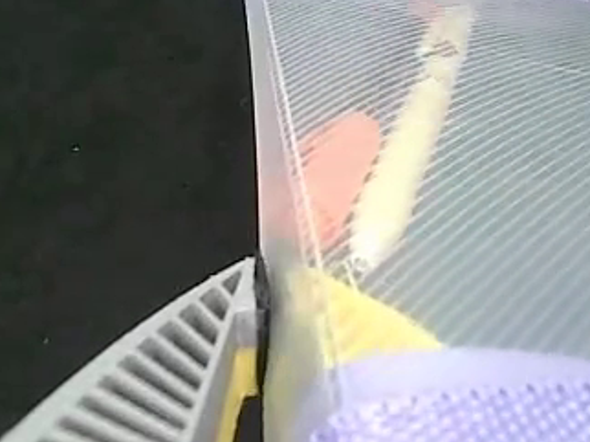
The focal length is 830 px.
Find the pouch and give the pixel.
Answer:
[561, 226]

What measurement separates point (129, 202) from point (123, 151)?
0.052ft

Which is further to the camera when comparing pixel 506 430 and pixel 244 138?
pixel 244 138

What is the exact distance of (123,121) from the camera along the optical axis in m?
0.26

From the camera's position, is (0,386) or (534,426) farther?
(0,386)

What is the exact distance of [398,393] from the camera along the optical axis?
3.60 inches

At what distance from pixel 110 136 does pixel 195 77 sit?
0.03 m

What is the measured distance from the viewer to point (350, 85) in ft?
0.77

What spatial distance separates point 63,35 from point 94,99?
0.072 ft

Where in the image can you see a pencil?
[407,142]

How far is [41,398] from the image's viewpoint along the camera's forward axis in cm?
25.4

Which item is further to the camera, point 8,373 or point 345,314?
point 8,373

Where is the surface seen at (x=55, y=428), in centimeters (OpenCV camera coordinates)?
(-2.6, 2.2, 9.7)

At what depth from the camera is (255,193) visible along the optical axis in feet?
0.86

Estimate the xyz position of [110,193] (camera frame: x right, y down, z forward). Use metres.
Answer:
(-0.056, -0.009, 0.258)

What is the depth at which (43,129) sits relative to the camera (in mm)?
257

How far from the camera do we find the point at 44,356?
25.4cm

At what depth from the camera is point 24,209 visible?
0.838 feet

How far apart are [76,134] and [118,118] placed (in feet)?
0.04
